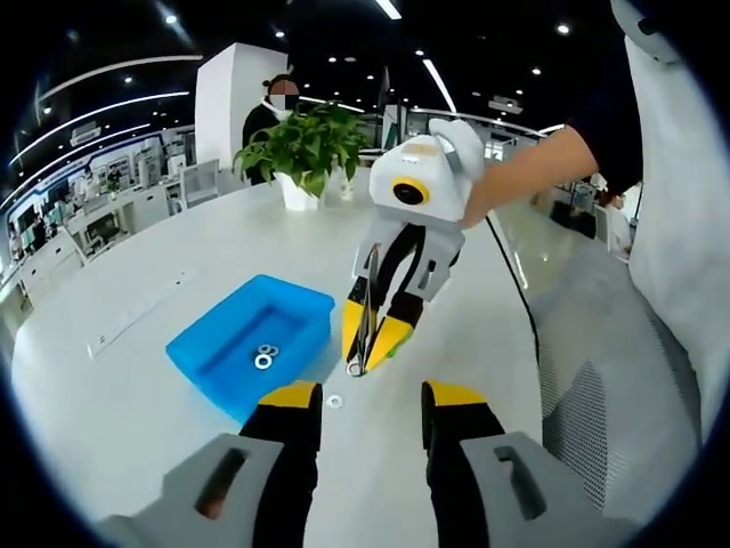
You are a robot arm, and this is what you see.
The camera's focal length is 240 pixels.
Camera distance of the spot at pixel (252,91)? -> Approximately 2164mm.
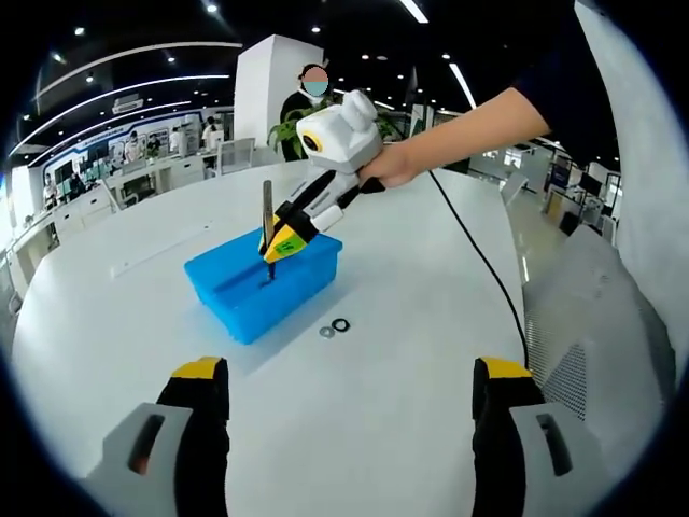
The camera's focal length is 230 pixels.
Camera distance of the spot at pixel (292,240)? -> Approximately 231mm.
